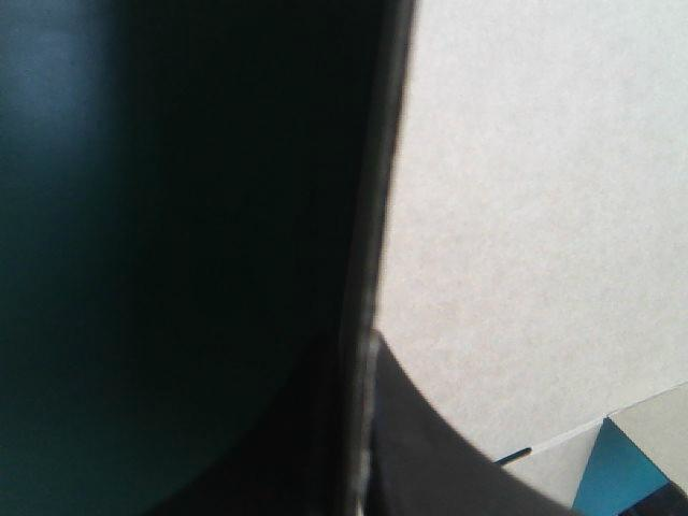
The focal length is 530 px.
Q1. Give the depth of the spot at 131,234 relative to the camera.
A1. 0.119 meters

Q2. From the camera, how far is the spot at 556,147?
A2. 0.194 meters

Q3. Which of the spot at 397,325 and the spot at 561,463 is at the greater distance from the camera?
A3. The spot at 561,463

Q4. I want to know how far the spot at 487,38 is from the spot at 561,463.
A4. 0.219 meters

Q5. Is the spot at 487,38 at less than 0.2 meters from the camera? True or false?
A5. True

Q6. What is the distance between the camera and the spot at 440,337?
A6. 0.192 meters

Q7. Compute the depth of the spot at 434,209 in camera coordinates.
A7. 0.170 meters

